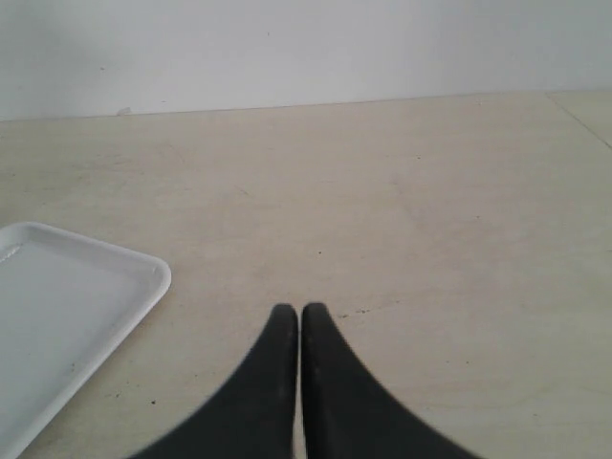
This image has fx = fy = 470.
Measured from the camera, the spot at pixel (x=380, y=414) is 0.07 metres away.
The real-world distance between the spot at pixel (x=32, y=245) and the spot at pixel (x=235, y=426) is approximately 0.43 metres.
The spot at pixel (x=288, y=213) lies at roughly 0.45 metres from the camera.
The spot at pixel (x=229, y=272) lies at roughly 0.38 metres from the camera.
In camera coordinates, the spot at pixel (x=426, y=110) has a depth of 0.63 metres.
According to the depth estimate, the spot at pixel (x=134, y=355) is 0.32 metres from the camera.
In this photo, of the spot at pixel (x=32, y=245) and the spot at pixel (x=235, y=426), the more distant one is the spot at pixel (x=32, y=245).
